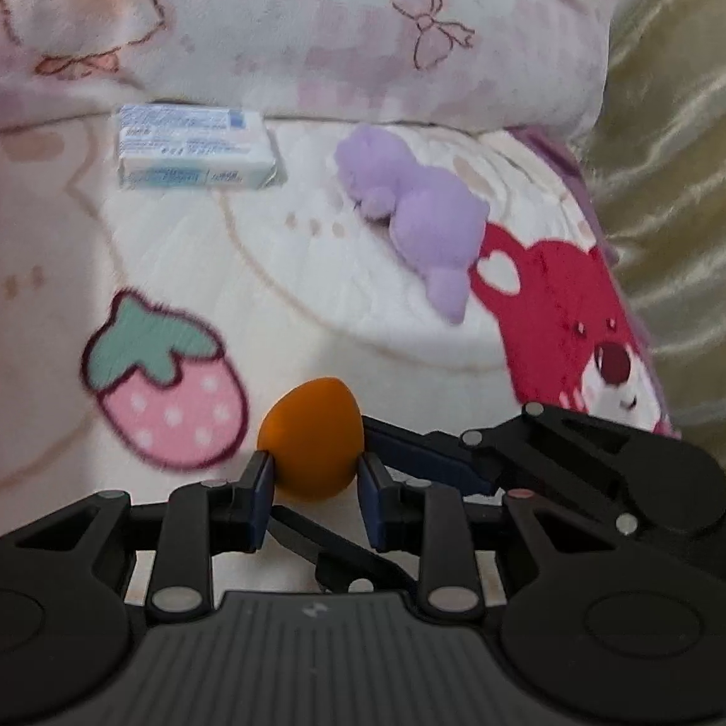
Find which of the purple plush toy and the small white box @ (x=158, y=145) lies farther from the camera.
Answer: The purple plush toy lies farther out.
